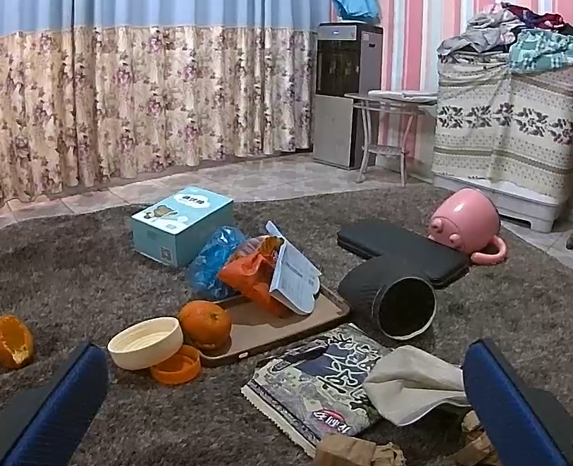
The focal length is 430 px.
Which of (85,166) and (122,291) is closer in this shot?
(122,291)

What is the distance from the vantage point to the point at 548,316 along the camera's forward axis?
0.386 metres

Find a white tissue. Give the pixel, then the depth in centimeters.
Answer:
(414, 393), 26.9 centimeters

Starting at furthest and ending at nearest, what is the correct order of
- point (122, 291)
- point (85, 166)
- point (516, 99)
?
point (85, 166) → point (516, 99) → point (122, 291)

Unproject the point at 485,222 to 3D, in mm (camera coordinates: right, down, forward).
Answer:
(243, -12, 493)

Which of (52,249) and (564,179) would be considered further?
(564,179)

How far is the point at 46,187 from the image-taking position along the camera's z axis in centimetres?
218.9

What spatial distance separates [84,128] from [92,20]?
24.58 inches

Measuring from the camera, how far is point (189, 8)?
241.6cm

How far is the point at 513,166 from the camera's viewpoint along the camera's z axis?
1.992 m

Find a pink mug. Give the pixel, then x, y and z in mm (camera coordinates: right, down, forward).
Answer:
(465, 223), at (214, -11, 491)

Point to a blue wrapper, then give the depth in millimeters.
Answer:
[216,255], 407 millimeters

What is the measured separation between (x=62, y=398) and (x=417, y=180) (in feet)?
9.261

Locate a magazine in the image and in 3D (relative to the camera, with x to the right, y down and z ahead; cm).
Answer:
[318,388], at (2.3, 11.0, 29.6)

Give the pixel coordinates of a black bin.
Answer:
[399, 301]

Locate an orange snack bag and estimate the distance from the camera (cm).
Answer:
(257, 272), 39.0 cm

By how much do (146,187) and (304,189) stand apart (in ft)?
3.034

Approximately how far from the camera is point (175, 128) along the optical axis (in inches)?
104.86

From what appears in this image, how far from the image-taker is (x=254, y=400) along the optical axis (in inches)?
11.52

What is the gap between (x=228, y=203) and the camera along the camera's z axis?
0.526 meters

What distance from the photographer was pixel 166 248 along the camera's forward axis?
0.466m

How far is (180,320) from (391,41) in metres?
3.001

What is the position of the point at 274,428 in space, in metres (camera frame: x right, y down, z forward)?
(-0.008, 0.131, 0.271)
